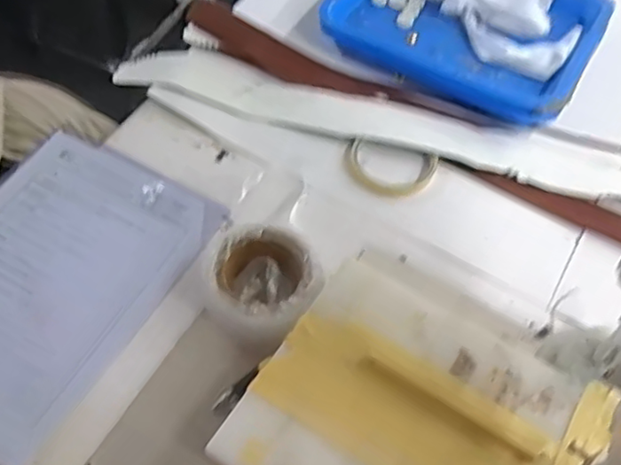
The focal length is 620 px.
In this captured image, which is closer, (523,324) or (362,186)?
(523,324)

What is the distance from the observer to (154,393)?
1.633 ft

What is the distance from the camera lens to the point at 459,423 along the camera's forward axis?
443mm

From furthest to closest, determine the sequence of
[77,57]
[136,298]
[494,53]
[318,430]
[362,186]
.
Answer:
[77,57], [494,53], [362,186], [136,298], [318,430]

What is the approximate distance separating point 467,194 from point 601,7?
27.8cm

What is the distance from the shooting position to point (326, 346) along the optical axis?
0.465m

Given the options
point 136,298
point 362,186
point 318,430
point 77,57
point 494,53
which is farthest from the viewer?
point 77,57

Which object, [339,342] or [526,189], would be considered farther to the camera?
[526,189]

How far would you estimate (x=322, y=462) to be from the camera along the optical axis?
42.0 cm

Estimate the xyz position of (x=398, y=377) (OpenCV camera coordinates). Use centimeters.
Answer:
(6.5, 10.8, 45.9)

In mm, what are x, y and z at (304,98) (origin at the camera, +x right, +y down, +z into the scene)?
(-7, -140, 671)

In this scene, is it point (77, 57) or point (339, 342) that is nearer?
point (339, 342)

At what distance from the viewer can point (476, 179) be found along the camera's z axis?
64.3 centimetres

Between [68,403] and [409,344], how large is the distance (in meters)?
0.278

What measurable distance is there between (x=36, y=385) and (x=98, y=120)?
561 mm

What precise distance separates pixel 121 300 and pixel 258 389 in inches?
6.74

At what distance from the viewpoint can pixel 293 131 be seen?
0.655m

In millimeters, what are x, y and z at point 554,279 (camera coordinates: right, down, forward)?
(222, 45, 588)

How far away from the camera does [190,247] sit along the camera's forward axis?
1.897 ft

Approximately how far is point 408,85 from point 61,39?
1.195 meters

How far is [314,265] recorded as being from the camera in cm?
52.3

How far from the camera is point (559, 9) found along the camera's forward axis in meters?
0.755

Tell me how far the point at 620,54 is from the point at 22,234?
680mm
